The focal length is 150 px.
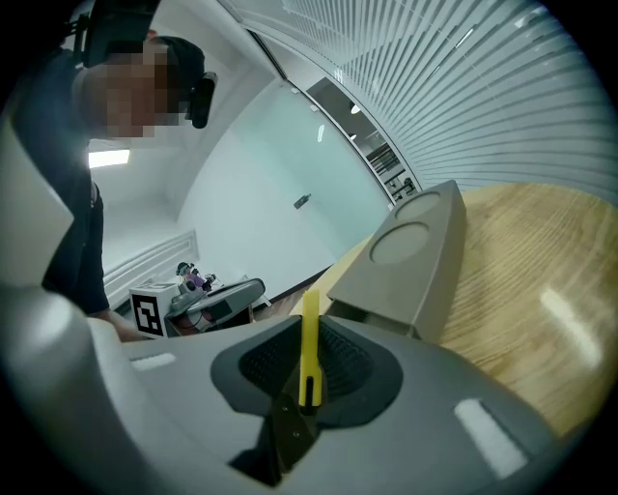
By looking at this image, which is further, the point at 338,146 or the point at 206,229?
the point at 206,229

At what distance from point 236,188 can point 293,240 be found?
3.597 ft

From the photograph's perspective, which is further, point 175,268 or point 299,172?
point 175,268

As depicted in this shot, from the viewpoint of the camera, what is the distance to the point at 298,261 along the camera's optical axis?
6.673 ft

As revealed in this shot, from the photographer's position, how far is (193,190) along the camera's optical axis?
2051 millimetres

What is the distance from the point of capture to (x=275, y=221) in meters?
1.89

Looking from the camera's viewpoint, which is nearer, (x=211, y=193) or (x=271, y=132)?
(x=271, y=132)

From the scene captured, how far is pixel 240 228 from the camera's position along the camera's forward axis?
2073mm

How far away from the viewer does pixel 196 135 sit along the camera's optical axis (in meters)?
1.69

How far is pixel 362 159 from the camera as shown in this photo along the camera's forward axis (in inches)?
56.06

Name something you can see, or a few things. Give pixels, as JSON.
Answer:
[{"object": "box", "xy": [415, 256]}, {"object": "knife", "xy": [309, 334]}]

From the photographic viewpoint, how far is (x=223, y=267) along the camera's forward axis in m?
2.51

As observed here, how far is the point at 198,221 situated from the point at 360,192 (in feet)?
8.88

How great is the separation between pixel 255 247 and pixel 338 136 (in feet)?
6.03

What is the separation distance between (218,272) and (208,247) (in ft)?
1.72

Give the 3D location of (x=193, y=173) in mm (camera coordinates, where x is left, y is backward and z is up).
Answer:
(1961, -1932, 1186)

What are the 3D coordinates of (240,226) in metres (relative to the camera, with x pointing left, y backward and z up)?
(1.036, -2.061, 0.258)

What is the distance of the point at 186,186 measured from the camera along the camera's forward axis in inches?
80.99
